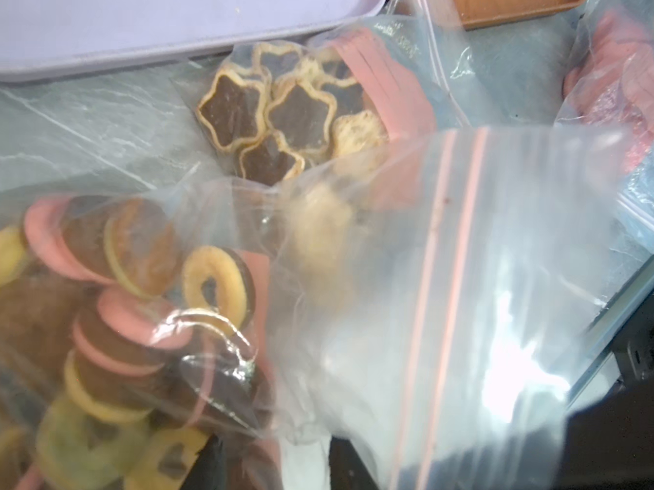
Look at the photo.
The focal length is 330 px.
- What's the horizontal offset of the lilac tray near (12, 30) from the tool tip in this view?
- left 96 mm
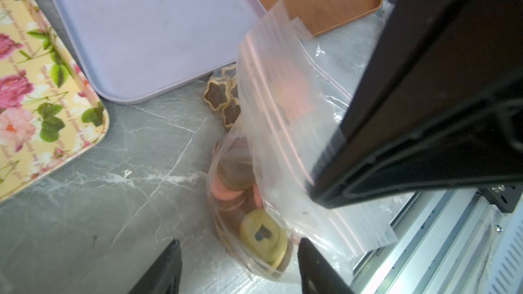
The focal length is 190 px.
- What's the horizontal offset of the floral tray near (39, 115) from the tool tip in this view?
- left 181 mm
